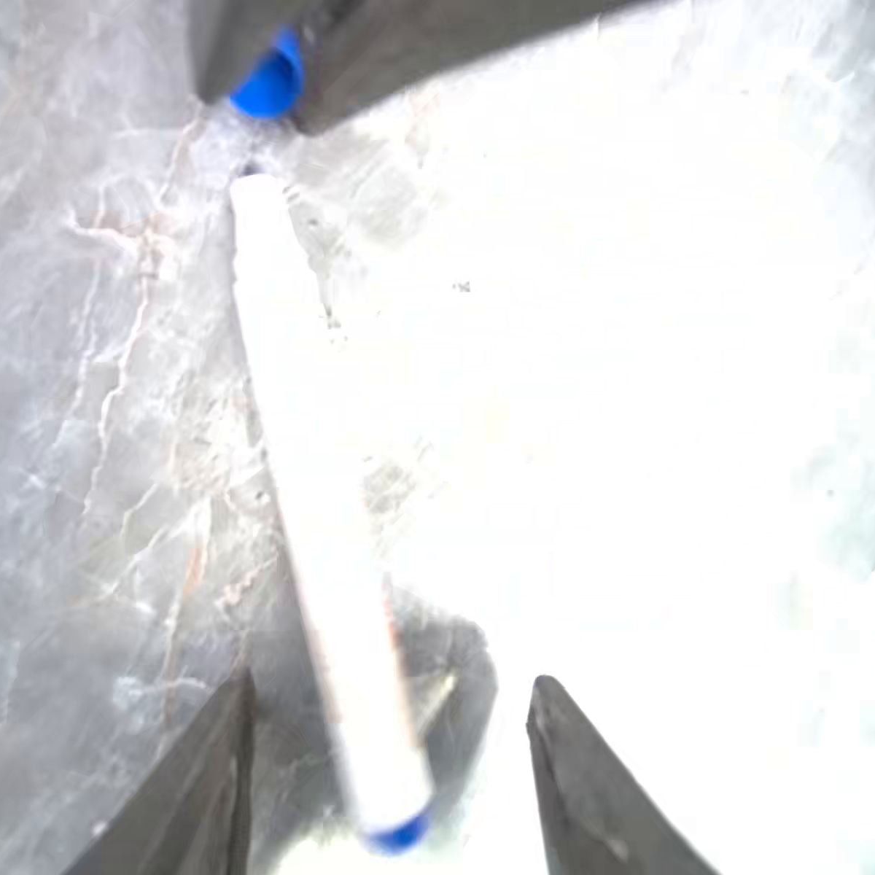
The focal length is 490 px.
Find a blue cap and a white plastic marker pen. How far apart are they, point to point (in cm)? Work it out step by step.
Blue cap: at (270, 92), depth ≈ 9.3 cm
White plastic marker pen: at (381, 767), depth ≈ 9.8 cm
Gap in the image plane ≈ 12.4 cm
Depth gap = 9.8 − 9.3 = 0.5 cm
Total distance = √(gap in the image plane² + depth gap²) = √(12.4² + 0.5²) = 12.4 cm
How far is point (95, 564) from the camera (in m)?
0.10
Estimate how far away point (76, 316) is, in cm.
9.8
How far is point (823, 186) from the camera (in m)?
0.13
